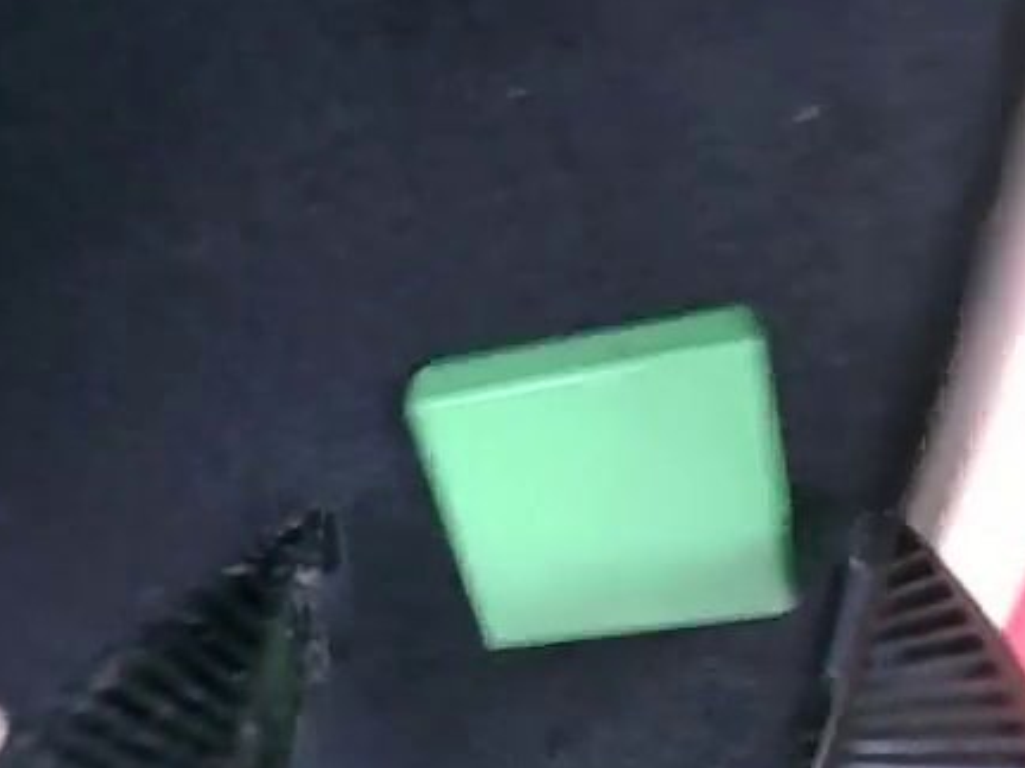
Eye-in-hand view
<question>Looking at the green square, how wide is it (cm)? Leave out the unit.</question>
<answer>3.8</answer>
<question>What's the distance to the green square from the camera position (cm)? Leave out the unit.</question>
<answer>11.5</answer>
